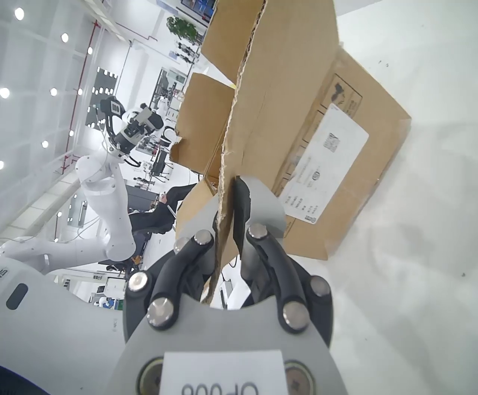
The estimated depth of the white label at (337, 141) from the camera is 21.9 cm.
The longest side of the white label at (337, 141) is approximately 14.4 cm.
